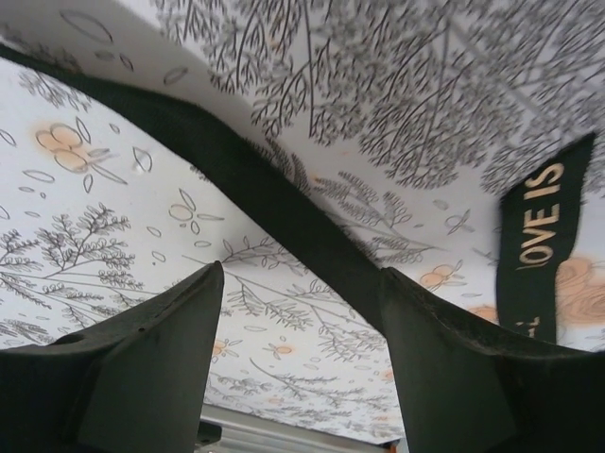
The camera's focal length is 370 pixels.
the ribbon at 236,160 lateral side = Left
